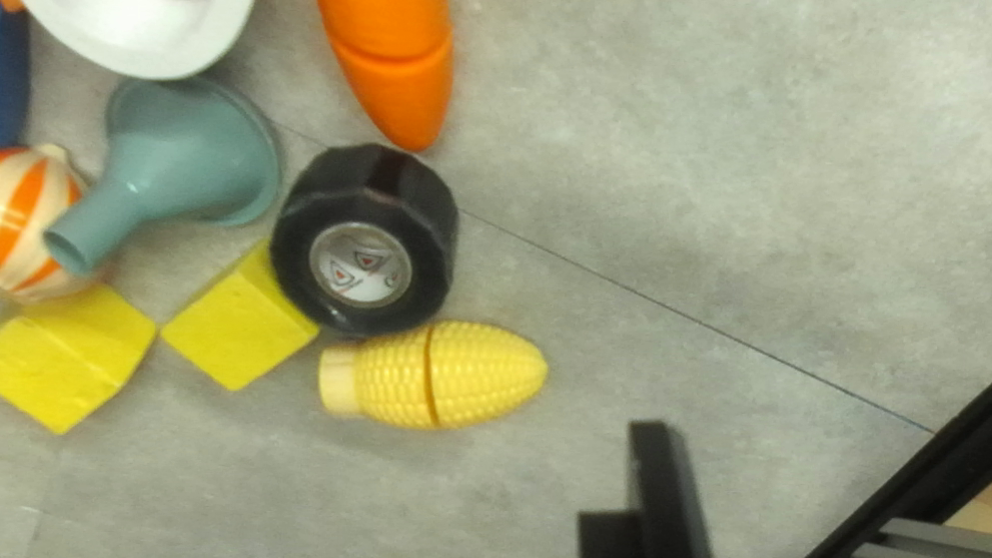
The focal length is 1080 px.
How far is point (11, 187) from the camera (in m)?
0.311
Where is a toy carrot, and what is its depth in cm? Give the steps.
Location: (394, 25)
Endpoints: (326, 30), (447, 6)
Apparent span = √((447 - 326)² + (30 - 6)²) = 123 px
Actual span ≈ 3.3 cm
Depth = focal length × actual span / apparent span = 1080 × 3.3 / 123 = 29.0 cm
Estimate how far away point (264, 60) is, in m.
0.321
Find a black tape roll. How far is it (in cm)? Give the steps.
Location: (368, 220)
Endpoints: (281, 211), (452, 268)
Apparent span = √((452 - 281)² + (268 - 211)²) = 180 px
Actual span ≈ 5.3 cm
Depth = focal length × actual span / apparent span = 1080 × 5.3 / 180 = 31.8 cm
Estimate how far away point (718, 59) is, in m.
0.317
